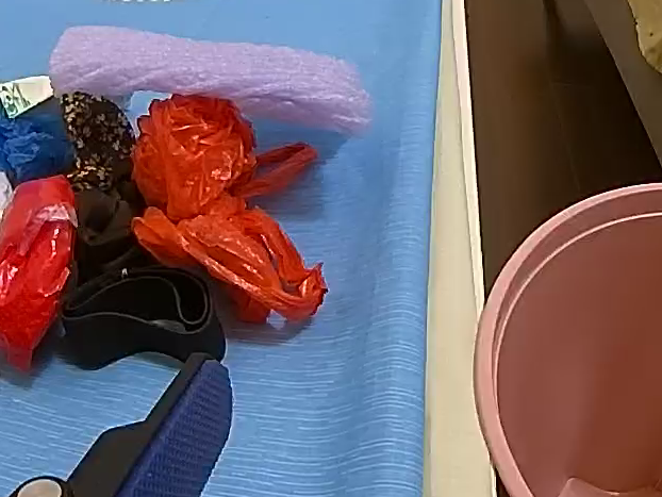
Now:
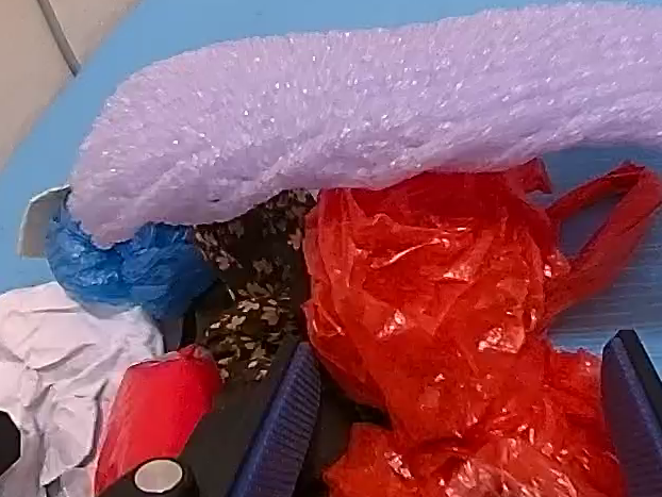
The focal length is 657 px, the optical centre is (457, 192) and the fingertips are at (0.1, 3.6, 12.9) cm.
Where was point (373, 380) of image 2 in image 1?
[163, 180]
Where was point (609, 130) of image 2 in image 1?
[282, 93]
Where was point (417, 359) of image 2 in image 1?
[185, 169]
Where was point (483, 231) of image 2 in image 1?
[221, 129]
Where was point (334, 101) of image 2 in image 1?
[172, 59]
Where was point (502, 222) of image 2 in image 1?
[229, 128]
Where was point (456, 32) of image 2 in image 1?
[227, 47]
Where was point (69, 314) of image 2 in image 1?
out of view
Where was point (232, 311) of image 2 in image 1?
[78, 170]
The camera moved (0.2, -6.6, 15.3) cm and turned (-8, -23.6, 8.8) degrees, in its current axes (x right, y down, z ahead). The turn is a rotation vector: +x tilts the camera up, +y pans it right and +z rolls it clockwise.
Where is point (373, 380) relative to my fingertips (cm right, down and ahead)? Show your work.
In image 1: (163, 180)
Lens distortion: noticeable, but triangulation still works here
With the camera's turn undone = (163, 180) rotated by (8, 23.6, -8.8) degrees = (444, 113)
Parallax in y = 113 - 380 = -267 px
Pixels from centre = 113 - 192 = -79 px
Depth = (focal length · move down - pixels from centre · move ahead) / parallax = (657 · (-6.6) - (-79) · 15.3) / (-267) = (-4336.2 - (-1208.7)) / (-267) = -3127.5 / (-267) = 11.7 cm
Right of the camera ≈ -1.6 cm
Down from the camera ≈ 3.5 cm
From the fingertips = (right, down, depth) - fingertips = (-1.6, 3.5, 11.7) - (0.1, 3.6, 12.9) = (-1.7, -0.1, -1.2) cm
If I closed now, would that point be between the fingertips? yes
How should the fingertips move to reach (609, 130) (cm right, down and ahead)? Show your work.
In image 1: (282, 93)
Lens distortion: small
With the camera's turn undone = (282, 93) rotated by (8, 23.6, -8.8) degrees = (535, 7)
Parallax in y = 7 - 130 = -123 px
Pixels from centre = 7 - 192 = -185 px
Depth = (focal length · move down - pixels from centre · move ahead) / parallax = (657 · (-6.6) - (-185) · 15.3) / (-123) = (-4336.2 - (-2830.5)) / (-123) = -1505.7 / (-123) = 12.2 cm
Right of the camera = (x - centre x) · depth / focal length = (609 - 457) · 12.2 / 657 = 2.8 cm
Down from the camera = (y - centre y) · depth / focal length = (130 - 192) · 12.2 / 657 = -1.2 cm
From the fingertips = (right, down, depth) - fingertips = (2.8, -1.2, 12.2) - (0.1, 3.6, 12.9) = (2.7, -4.8, -0.7) cm
If I closed now, would that point be between the fingertips? no
